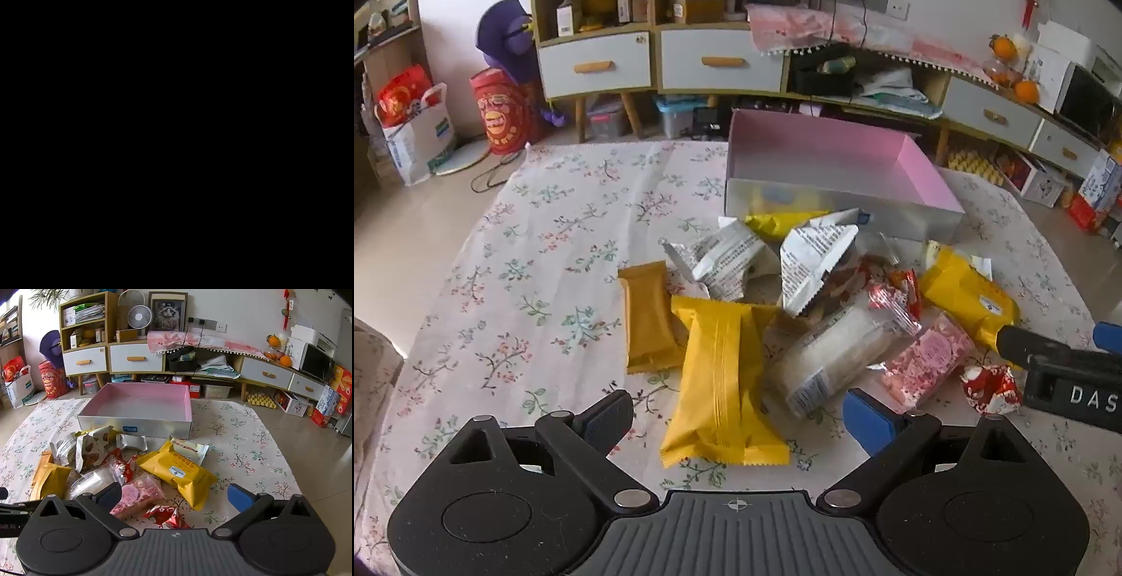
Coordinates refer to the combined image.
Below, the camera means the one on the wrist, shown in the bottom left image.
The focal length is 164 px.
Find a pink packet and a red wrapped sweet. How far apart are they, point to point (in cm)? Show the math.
Pink packet: pixel (138, 496), depth ≈ 21.0 cm
Red wrapped sweet: pixel (167, 516), depth ≈ 19.4 cm
Offset in the image plane ≈ 4.5 cm
Depth offset = 21.0 - 19.4 = 1.6 cm
Distance = √(offset in the image plane² + depth offset²) = √(4.5² + 1.6²) = 4.8 cm
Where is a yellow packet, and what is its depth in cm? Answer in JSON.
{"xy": [182, 472], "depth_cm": 23.3}
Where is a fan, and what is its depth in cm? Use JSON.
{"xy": [140, 316], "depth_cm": 84.4}
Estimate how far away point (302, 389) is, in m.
1.049
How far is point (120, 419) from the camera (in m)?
0.313
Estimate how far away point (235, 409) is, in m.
0.475
